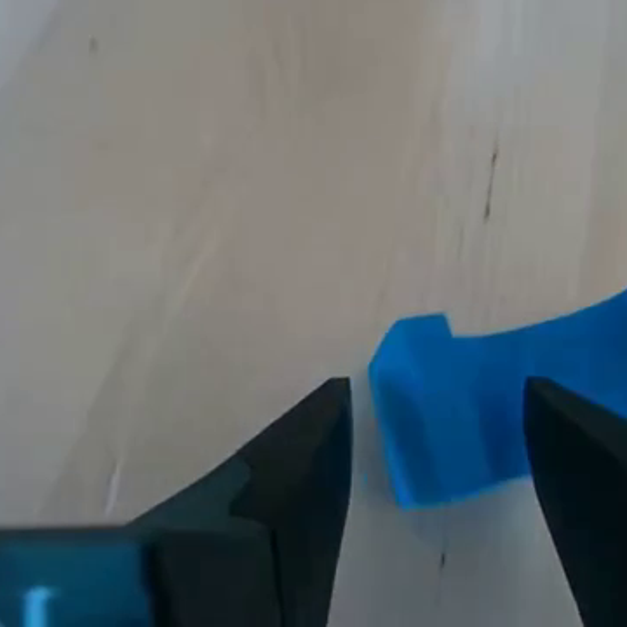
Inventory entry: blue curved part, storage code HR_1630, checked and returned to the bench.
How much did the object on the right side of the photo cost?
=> The photo doesn't show its price, so I can't tell.
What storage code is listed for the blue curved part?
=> HR_1630
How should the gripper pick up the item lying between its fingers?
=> Gently, by its narrow sides
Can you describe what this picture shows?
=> A close view of a curved blue object, possibly plastic, lying on a pale wood-like surface, with dark gripper fingers at the bottom and right.
